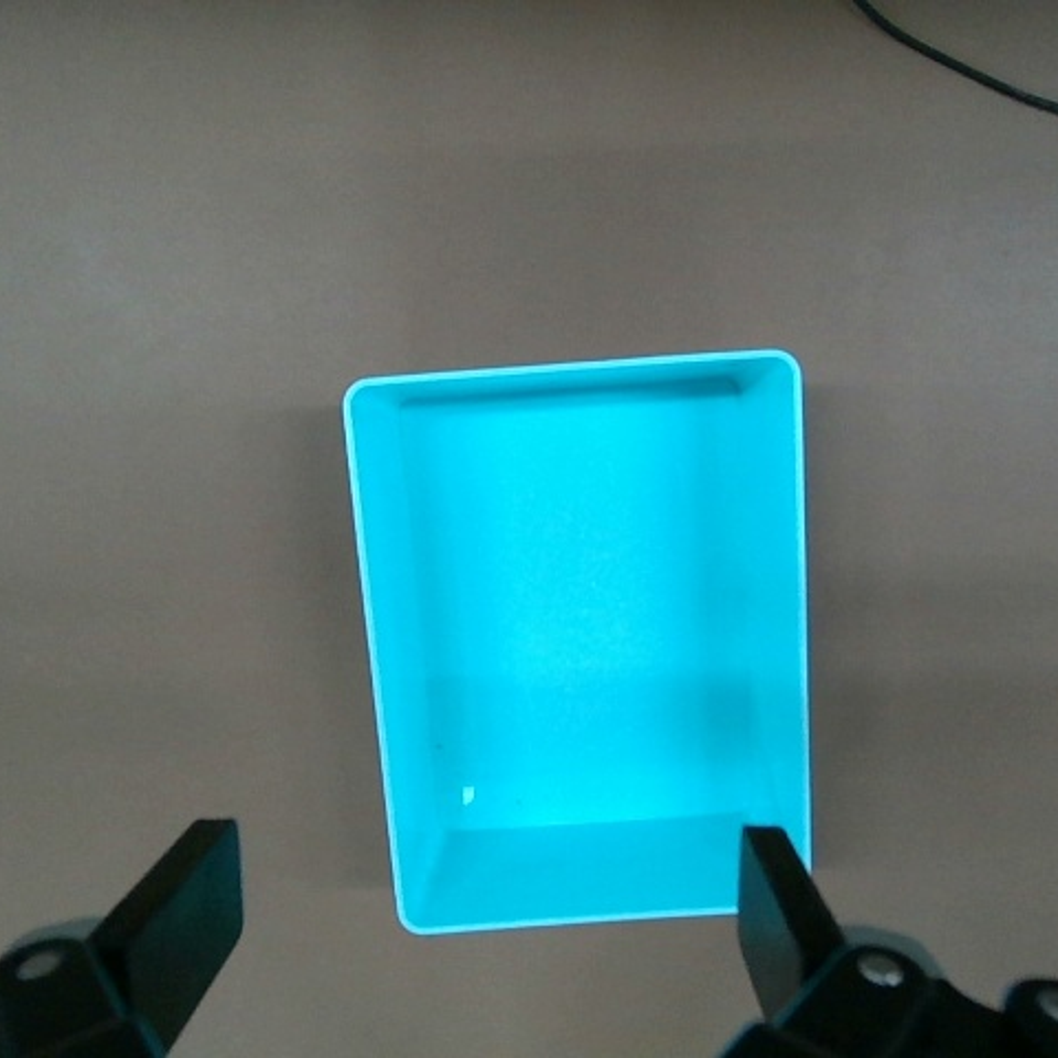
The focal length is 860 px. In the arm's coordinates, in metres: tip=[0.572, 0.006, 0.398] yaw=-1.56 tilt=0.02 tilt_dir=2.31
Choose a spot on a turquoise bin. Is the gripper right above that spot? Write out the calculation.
Turquoise bin: pixel (580, 530)
Spot straight below the gripper: (539, 546)
Gap right in the picture ≈ 0.027 m
Gap up in the picture ≈ 0.011 m
Picture right, in the arm's axes = (cos(yaw), sin(yaw)) = (cos(-1.56), sin(-1.56)) = (0.011, -1.000)
Picture up, in the arm's axes = (-sin(yaw), cos(yaw)) = (1.000, 0.011)
Move = gap right × picture right + gap up × picture up = 0.027 × (0.011, -1.000) + 0.011 × (1.000, 0.011) = (0.011, -0.027) m
New position = tip + move = (0.572, 0.006) + (0.011, -0.027) = (0.583, -0.021) m
Distance to move = √(0.011² + (-0.027)²) = 0.029 m
Lined up (within 0.02 m)? 0.029 ≥ 0.02, so no
